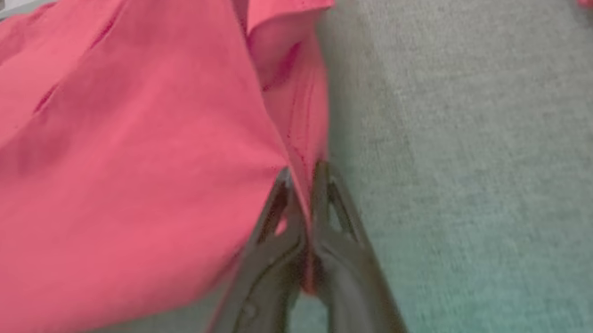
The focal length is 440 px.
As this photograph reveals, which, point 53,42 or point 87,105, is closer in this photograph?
point 87,105

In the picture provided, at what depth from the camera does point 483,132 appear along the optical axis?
0.499ft

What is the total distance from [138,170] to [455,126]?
0.373 ft

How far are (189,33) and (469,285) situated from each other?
12.2 cm

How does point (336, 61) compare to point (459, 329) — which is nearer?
point (459, 329)

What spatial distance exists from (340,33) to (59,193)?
13.5 cm

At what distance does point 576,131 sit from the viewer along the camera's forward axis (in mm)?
143

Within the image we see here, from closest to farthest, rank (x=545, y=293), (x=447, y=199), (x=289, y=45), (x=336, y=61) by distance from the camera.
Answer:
(x=545, y=293)
(x=447, y=199)
(x=289, y=45)
(x=336, y=61)

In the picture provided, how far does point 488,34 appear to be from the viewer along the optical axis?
175 millimetres

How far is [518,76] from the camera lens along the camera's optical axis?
160 millimetres

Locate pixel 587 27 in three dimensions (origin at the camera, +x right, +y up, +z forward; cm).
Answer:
(11.3, 5.4, 16.4)

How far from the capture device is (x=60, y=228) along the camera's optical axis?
16.0 centimetres

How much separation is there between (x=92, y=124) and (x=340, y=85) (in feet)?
0.33

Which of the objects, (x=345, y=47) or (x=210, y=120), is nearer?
(x=210, y=120)

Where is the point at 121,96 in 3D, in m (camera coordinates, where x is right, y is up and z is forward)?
(-0.067, 0.027, 0.167)

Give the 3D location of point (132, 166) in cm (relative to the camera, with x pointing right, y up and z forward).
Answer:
(-5.8, 0.0, 15.7)

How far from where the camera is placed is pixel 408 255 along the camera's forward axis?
13.8 cm

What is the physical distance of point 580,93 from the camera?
0.15 m

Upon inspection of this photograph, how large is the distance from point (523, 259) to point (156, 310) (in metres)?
0.11

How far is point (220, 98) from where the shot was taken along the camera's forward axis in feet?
0.49

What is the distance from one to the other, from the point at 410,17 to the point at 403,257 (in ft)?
0.36

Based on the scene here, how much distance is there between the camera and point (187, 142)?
151 mm

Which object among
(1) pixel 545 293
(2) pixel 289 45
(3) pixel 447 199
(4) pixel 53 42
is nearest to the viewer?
(1) pixel 545 293
